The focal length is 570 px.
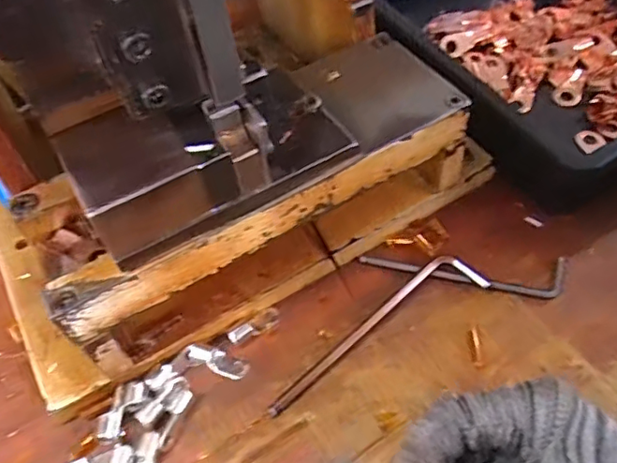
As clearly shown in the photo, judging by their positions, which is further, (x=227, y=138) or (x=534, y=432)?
(x=227, y=138)

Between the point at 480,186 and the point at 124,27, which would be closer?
the point at 124,27

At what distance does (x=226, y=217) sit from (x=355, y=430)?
0.418 ft

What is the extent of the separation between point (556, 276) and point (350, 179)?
14.1cm

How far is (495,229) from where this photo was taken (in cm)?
37.1

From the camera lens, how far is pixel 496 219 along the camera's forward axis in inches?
14.75

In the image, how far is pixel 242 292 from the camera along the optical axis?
1.110 feet

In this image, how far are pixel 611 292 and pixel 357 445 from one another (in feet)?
0.58

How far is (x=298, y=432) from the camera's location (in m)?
0.30

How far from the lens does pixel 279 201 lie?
11.39 inches

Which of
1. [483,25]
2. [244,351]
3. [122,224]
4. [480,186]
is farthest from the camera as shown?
[483,25]

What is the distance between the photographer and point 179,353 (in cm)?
32.4

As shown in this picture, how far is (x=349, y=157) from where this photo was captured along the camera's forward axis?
0.30m

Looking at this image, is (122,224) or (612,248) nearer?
(122,224)

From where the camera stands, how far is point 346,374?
1.030 feet

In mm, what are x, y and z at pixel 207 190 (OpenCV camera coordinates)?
(-46, -18, 261)

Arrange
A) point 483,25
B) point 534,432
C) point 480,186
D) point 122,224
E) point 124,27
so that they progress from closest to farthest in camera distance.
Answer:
point 124,27 → point 534,432 → point 122,224 → point 480,186 → point 483,25

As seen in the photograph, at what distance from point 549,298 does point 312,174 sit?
162 millimetres

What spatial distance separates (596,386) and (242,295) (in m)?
0.20

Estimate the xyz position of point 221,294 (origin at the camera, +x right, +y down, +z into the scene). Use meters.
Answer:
(-0.051, 0.037, 0.336)

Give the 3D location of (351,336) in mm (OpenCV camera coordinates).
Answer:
(25, 60, 328)

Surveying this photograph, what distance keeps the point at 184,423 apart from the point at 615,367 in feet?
0.76

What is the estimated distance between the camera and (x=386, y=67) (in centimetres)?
34.4
